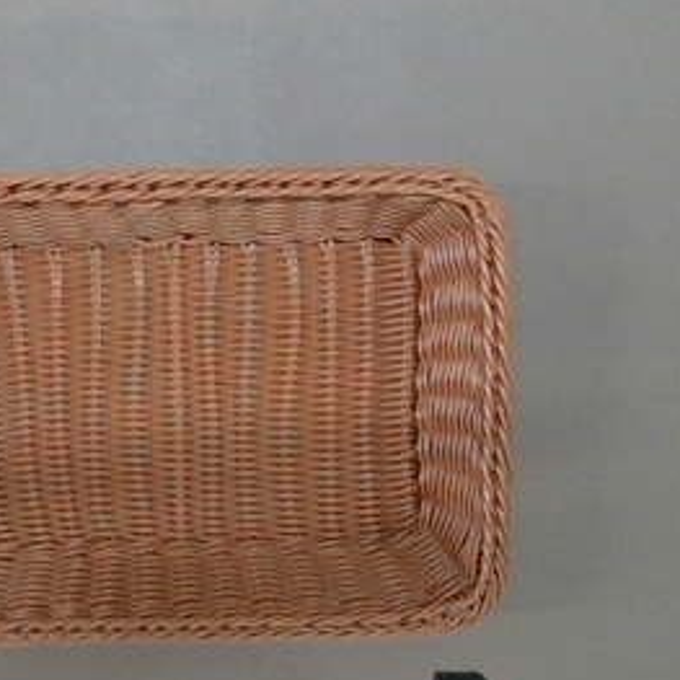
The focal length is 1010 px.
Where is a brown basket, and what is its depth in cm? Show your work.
Position in the image: (156, 402)
Opposite edges: (170, 171), (176, 637)
Size in the image = √((176 − 170)² + (637 − 171)²) = 466 px
Real size ≈ 24.0 cm
Depth = focal length × real size ÷ size in the image = 1010 × 24.0 ÷ 466 = 52.0 cm
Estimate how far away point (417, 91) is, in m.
0.56
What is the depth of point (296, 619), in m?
0.52
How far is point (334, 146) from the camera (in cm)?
56.3
